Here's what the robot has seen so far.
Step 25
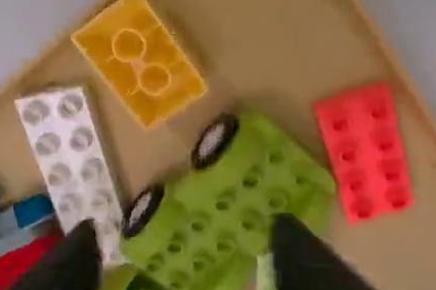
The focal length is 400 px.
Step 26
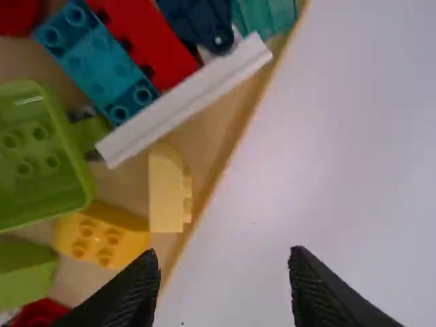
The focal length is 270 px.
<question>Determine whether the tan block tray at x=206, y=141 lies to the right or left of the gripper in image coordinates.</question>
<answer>Left</answer>
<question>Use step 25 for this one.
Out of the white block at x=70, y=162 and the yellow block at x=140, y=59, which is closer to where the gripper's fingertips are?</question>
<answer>The yellow block</answer>
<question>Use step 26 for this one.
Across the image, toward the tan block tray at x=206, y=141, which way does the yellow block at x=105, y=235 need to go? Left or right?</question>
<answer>Right</answer>
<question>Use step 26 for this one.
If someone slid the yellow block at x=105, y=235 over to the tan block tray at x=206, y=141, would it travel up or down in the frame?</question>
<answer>Up</answer>
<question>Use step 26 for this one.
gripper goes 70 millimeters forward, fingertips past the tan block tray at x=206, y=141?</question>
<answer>Nope</answer>
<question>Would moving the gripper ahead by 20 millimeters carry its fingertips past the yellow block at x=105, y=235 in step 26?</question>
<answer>Nope</answer>
